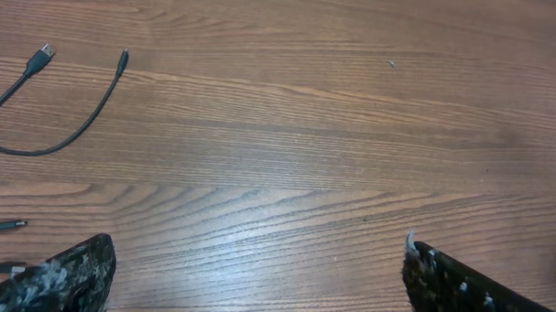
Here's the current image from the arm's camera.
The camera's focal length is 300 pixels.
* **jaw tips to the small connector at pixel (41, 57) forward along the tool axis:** 30.3 cm.
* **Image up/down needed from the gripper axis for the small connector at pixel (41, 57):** Up.
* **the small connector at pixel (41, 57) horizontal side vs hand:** Left.
